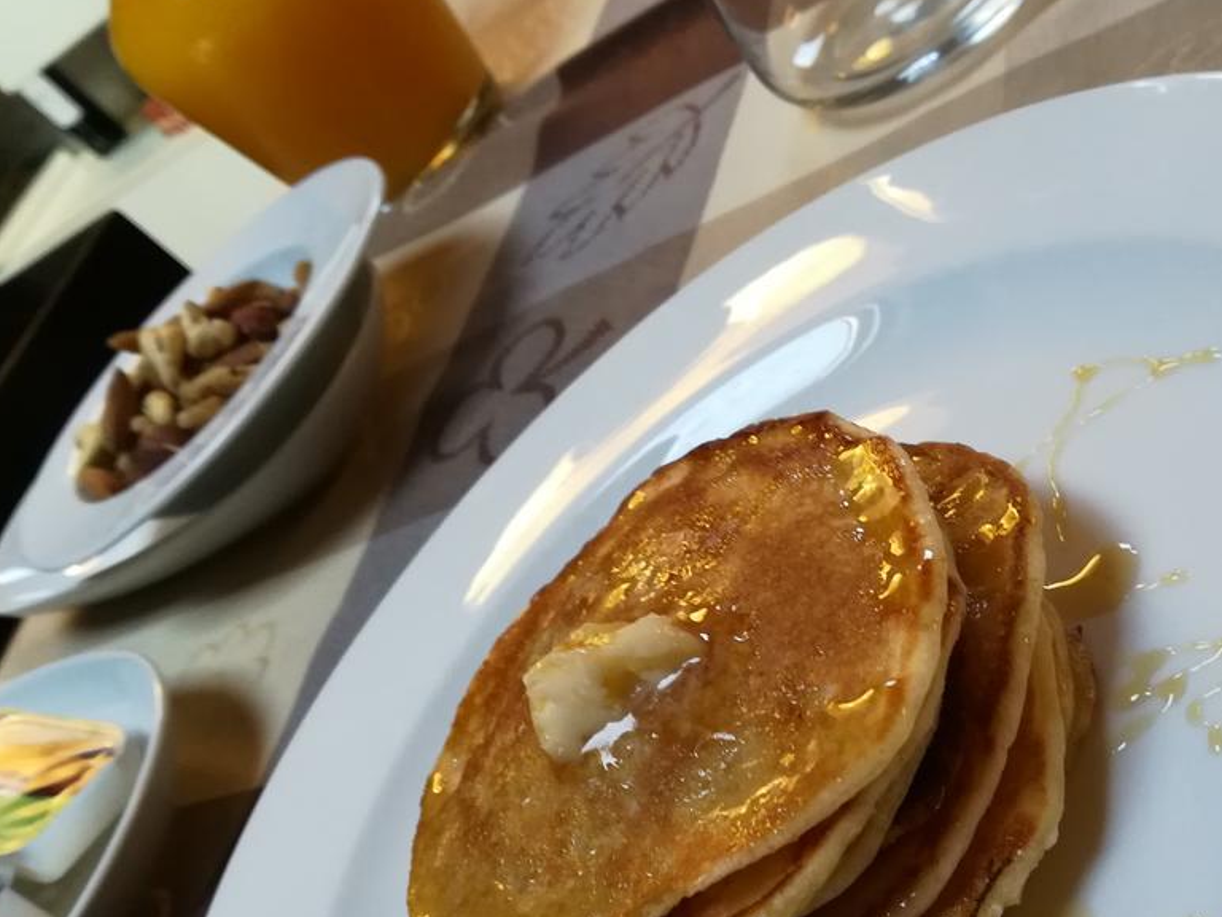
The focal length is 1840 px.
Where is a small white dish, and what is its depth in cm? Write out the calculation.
Position in the image: (244, 429)
Opposite edges: (26, 612), (381, 180)
Apparent size = √((381 − 26)² + (612 − 180)²) = 559 px
Physical size ≈ 13.0 cm
Distance from the camera = focal length × physical size ÷ apparent size = 1840 × 13.0 ÷ 559 = 42.8 cm
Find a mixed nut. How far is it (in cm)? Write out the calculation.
Position in the image: (179, 379)
Opposite edges: (77, 491), (296, 263)
Apparent size = √((296 − 77)² + (491 − 263)²) = 316 px
Physical size ≈ 7.6 cm
Distance from the camera = focal length × physical size ÷ apparent size = 1840 × 7.6 ÷ 316 = 44.3 cm
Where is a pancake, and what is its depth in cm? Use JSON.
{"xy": [931, 806], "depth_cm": 26.7}
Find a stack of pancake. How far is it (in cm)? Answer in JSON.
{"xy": [756, 769], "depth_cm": 25.7}
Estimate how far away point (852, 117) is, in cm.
40.5
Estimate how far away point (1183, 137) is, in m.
0.303
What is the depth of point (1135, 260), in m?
0.308
